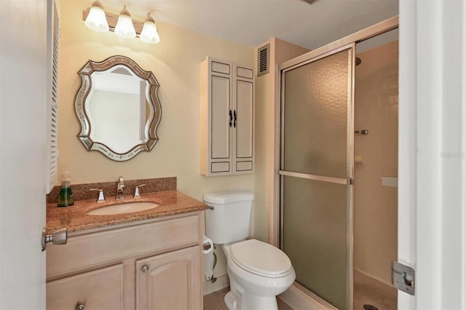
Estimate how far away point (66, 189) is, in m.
1.38
